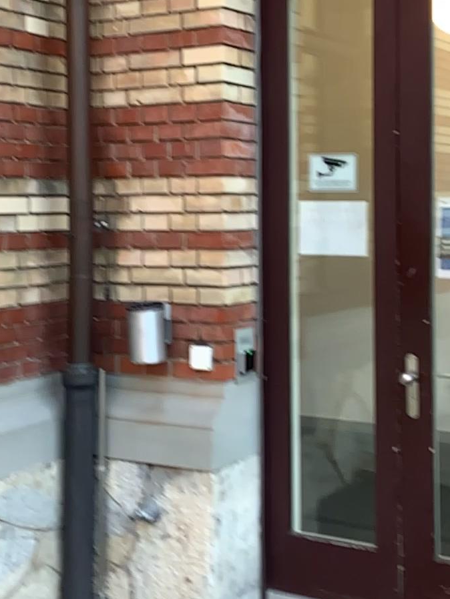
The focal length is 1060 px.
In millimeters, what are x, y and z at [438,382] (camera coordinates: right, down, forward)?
(791, 306, 3920)

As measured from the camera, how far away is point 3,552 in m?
4.06

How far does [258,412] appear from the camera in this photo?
4228 mm

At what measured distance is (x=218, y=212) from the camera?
399cm

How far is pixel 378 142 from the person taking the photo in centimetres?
389

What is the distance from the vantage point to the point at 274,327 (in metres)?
4.24

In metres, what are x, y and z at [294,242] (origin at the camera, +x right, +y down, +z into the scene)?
(0.27, -0.23, 4.18)

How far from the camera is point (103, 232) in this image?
13.9 feet

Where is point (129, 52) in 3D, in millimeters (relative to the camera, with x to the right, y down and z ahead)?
(-378, -968, 4100)

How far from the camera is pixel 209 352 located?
4.01 meters

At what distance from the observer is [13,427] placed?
4.08 m

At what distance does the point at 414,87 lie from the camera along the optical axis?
151 inches
